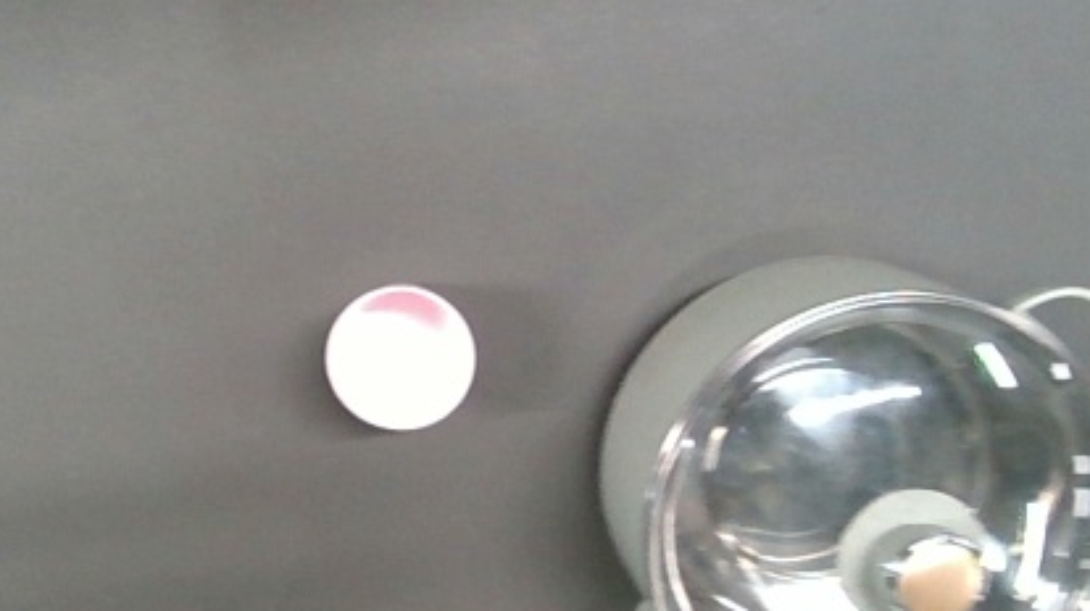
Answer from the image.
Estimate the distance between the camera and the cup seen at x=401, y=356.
55 cm.
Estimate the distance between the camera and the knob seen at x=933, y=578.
45 cm.
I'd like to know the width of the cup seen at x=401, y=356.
Best guess: 8 cm.
